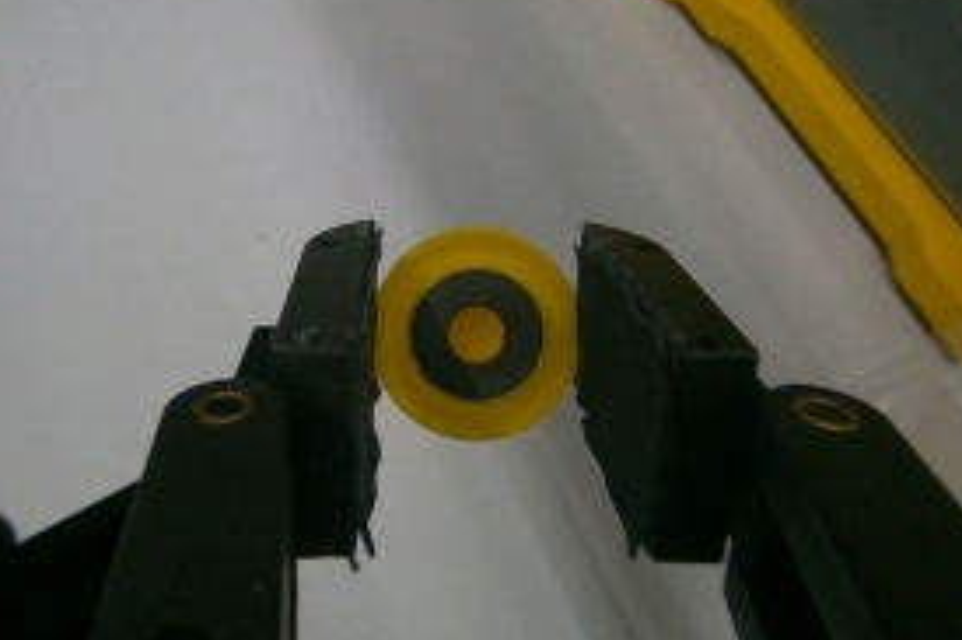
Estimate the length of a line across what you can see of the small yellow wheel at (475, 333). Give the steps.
True size ≈ 2.4 cm
Edges: (475, 229), (475, 438)
Size in pixels = 438 - 229 = 209 px
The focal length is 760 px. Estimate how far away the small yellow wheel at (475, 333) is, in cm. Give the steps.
Depth = focal length · true size / size in pixels = 760 · 2.4 / 209 = 8.7 cm
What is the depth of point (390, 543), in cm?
19.2
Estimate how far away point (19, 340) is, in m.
0.21
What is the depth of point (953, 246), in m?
0.20
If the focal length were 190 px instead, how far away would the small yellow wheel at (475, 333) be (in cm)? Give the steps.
Depth = focal length · true size / size in pixels = 190 · 2.4 / 209 = 2.2 cm
